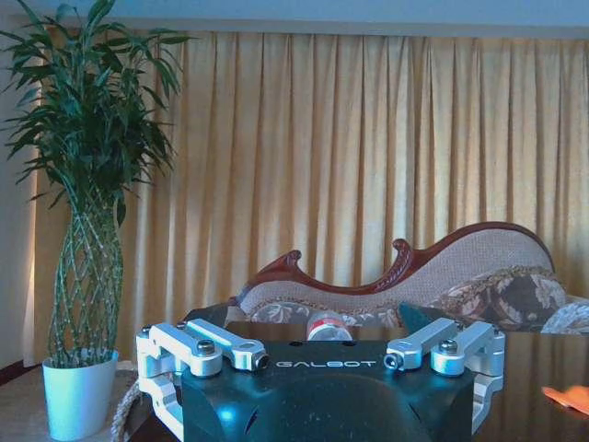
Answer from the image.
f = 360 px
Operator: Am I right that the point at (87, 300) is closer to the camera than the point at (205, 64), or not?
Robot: Yes.
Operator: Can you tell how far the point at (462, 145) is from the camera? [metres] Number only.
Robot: 2.48
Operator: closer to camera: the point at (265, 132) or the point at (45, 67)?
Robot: point at (45, 67)
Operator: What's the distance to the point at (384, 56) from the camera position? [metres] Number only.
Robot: 2.46
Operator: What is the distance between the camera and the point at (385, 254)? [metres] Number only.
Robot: 2.41
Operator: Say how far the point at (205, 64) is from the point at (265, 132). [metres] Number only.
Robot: 0.62
